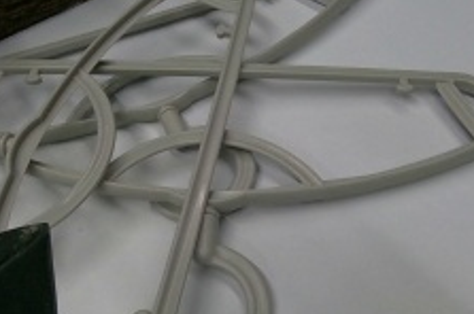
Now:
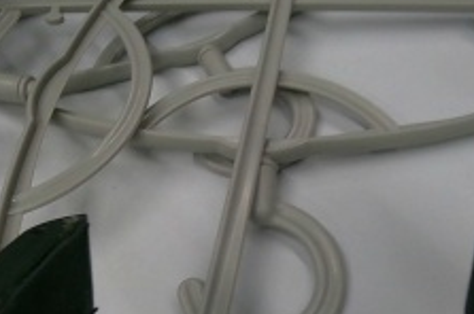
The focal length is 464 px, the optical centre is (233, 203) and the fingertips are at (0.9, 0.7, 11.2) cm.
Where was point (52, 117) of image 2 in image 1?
[28, 168]
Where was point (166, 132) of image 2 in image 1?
[127, 184]
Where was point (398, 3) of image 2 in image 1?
[329, 74]
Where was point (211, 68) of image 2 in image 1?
[169, 127]
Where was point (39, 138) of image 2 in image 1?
[16, 186]
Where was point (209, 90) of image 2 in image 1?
[165, 146]
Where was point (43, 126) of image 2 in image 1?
[20, 175]
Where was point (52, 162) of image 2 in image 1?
[27, 208]
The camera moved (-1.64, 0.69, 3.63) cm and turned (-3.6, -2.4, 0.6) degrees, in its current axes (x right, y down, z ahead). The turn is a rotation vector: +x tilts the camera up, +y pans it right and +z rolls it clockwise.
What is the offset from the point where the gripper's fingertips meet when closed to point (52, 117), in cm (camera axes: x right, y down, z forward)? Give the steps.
Same point in image 1: (28, 168)
Lens distortion: small
Without the rotation = (28, 168) rotated by (3.6, 2.4, -0.6) degrees = (49, 141)
Shift in y = 141 - 117 = 24 px
Pixels from centre = 141 - 203 = -62 px
Depth = (focal length × move down - pixels from centre × move ahead) / shift = (464 × 0.69 - (-62) × 3.63) / 24 = (320.16 - (-225.06)) / 24 = 545.22 / 24 = 22.7 cm
Right of the camera = (x - centre x) × depth / focal length = (52 - 233) × 22.7 / 464 = -8.9 cm
Down from the camera = (y - centre y) × depth / focal length = (117 - 203) × 22.7 / 464 = -4.2 cm
Offset = (right, down, depth) - fingertips = (-8.9, -4.2, 22.7) - (0.9, 0.7, 11.2) = (-9.8, -4.9, 11.5) cm
Would closing now pinch that exact spot? no
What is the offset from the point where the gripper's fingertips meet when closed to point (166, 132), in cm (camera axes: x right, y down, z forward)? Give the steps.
Same point in image 1: (127, 184)
Lens distortion: small
Without the rotation = (127, 184) rotated by (3.6, 2.4, -0.6) degrees = (147, 156)
Shift in y = 156 - 132 = 24 px
Pixels from centre = 156 - 203 = -47 px
Depth = (focal length × move down - pixels from centre × move ahead) / shift = (464 × 0.69 - (-47) × 3.63) / 24 = (320.16 - (-170.61)) / 24 = 490.77 / 24 = 20.4 cm
Right of the camera = (x - centre x) × depth / focal length = (166 - 233) × 20.4 / 464 = -2.9 cm
Down from the camera = (y - centre y) × depth / focal length = (132 - 203) × 20.4 / 464 = -3.1 cm
Offset = (right, down, depth) - fingertips = (-2.9, -3.1, 20.4) - (0.9, 0.7, 11.2) = (-3.8, -3.8, 9.2) cm
Would closing now pinch that exact spot? no
